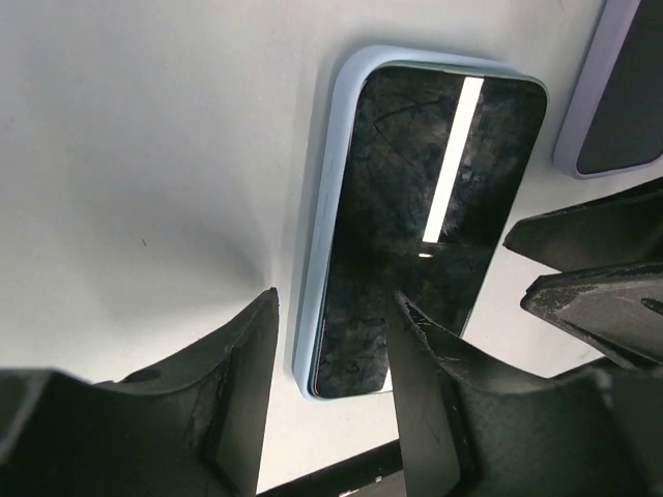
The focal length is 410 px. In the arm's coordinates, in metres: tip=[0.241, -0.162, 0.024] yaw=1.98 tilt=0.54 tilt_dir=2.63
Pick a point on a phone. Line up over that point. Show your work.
Phone: at (431, 134)
Going straight down, the gripper lands at: (326, 295)
Offset right in the image ≈ 0.037 m
Offset up in the image ≈ 0.057 m
Image right, in the arm's axes = (cos(yaw), sin(yaw)) = (cos(1.98), sin(1.98)) = (-0.398, 0.917)
Image up, in the arm's axes = (-sin(yaw), cos(yaw)) = (-0.917, -0.398)
Move = offset right × image right + offset up × image up = 0.037 × (-0.398, 0.917) + 0.057 × (-0.917, -0.398) = (-0.067, 0.011) m
Target = tip + move = (0.241, -0.162) + (-0.067, 0.011) = (0.174, -0.151) m
Length of the move = √((-0.067)² + 0.011²) = 0.068 m
Already lined up (within 0.02 m)? 0.068 ≥ 0.02, so no
